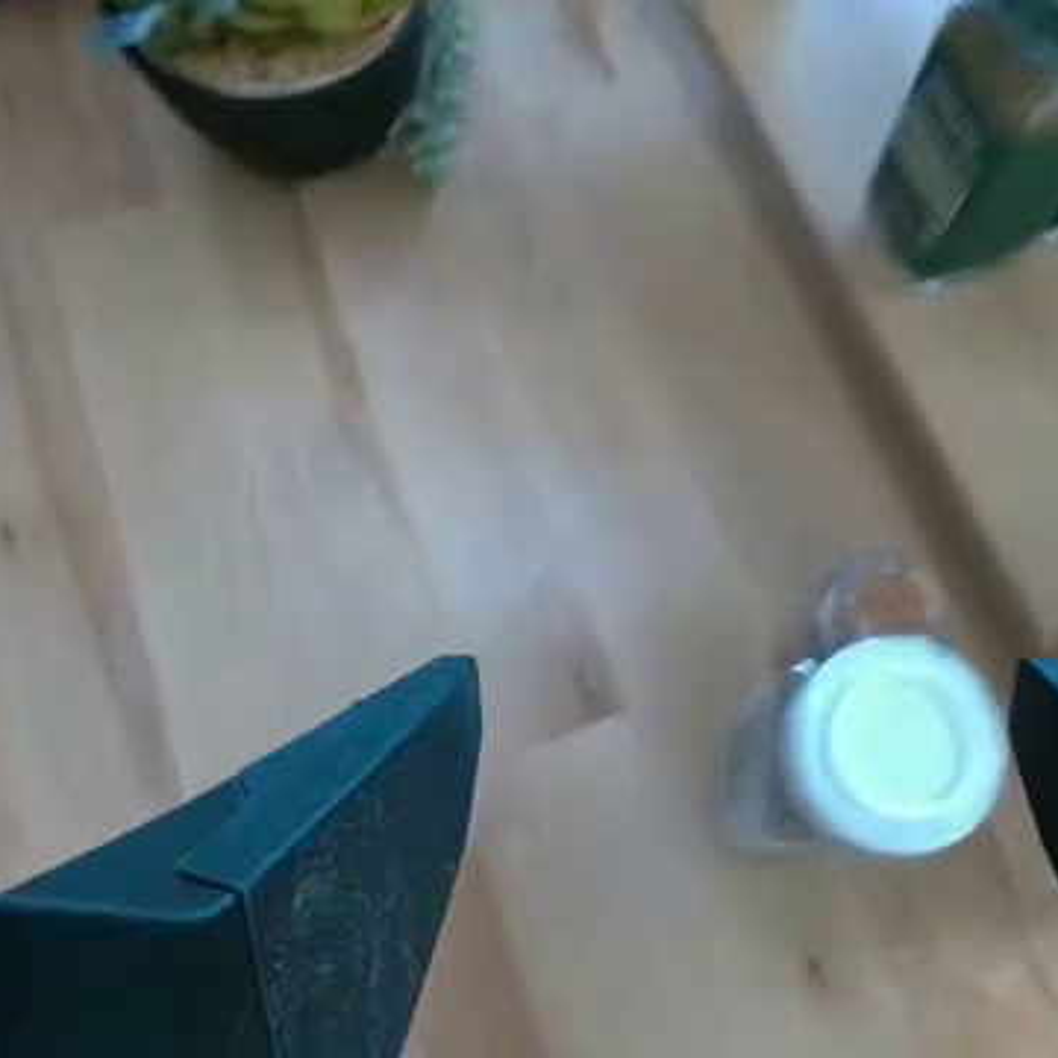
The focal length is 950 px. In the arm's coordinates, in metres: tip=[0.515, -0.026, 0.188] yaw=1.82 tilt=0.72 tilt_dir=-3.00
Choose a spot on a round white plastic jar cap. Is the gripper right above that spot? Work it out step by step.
Round white plastic jar cap: pixel (894, 747)
Spot straight below the gripper: (639, 814)
Gap right in the picture ≈ 0.045 m
Gap up in the picture ≈ 0.006 m
Picture right, in the arm's axes = (cos(yaw), sin(yaw)) = (cos(1.82), sin(1.82)) = (-0.247, 0.969)
Picture up, in the arm's axes = (-sin(yaw), cos(yaw)) = (-0.969, -0.247)
Move = gap right × picture right + gap up × picture up = 0.045 × (-0.247, 0.969) + 0.006 × (-0.969, -0.247) = (-0.017, 0.042) m
New position = tip + move = (0.515, -0.026) + (-0.017, 0.042) = (0.498, 0.016) m
Distance to move = √((-0.017)² + 0.042²) = 0.045 m
Lined up (within 0.02 m)? 0.045 ≥ 0.02, so no
